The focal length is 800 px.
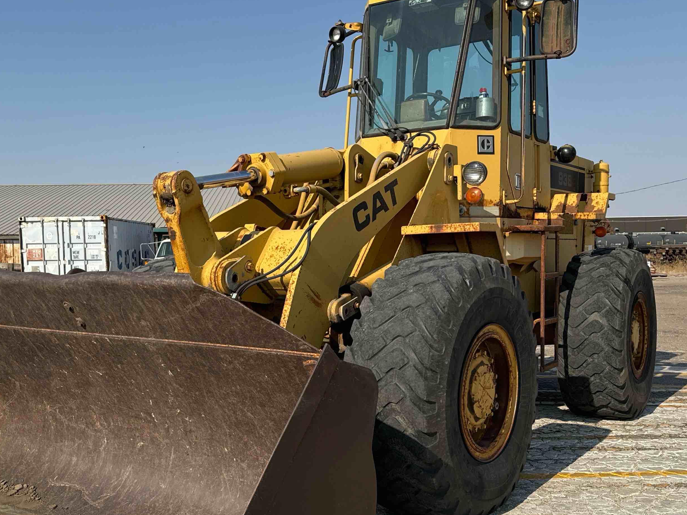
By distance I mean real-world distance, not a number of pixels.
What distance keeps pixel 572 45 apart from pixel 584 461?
2901mm

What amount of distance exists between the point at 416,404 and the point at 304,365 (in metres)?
0.87

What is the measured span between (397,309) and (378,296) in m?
0.14

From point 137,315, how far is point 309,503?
134 cm

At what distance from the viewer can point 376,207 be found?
192 inches

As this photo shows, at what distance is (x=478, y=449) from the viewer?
4406 mm

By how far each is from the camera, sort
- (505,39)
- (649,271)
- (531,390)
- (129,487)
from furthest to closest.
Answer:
(649,271) > (505,39) > (531,390) > (129,487)

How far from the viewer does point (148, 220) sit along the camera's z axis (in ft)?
135

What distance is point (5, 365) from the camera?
4.45 metres

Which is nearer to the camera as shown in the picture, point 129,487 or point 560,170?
point 129,487

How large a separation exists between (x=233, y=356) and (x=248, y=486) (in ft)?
2.11

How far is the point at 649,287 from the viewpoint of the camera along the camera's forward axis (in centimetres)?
778

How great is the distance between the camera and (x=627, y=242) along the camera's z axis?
863cm

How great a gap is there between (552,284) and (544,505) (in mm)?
2788

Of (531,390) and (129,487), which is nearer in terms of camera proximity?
(129,487)

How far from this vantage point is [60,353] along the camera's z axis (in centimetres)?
422

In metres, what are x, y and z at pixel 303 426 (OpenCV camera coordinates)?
(-0.15, 0.61, 2.86)

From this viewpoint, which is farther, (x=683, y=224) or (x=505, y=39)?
(x=683, y=224)

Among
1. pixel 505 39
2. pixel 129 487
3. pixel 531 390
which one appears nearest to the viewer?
pixel 129 487

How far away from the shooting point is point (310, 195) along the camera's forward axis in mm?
5553

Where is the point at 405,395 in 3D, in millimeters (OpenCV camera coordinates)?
(300, 675, 3919)

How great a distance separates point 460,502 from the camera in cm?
407

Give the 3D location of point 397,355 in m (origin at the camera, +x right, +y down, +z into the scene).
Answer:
(0.27, 0.49, 3.99)
